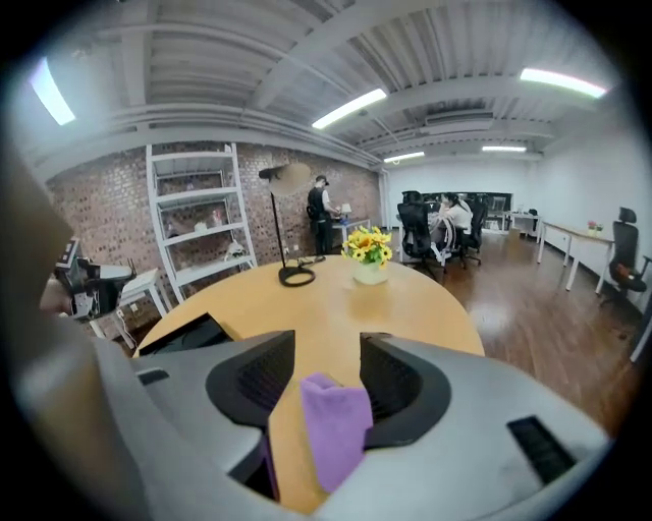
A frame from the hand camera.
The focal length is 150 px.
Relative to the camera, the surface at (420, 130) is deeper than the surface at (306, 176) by 2.038m.
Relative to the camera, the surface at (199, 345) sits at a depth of 0.269m.
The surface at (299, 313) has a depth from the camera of 0.392m.
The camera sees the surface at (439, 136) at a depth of 2.543m.
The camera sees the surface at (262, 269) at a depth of 0.793m.
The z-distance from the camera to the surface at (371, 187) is 5.136m.
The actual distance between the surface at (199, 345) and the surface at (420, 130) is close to 4.444m.
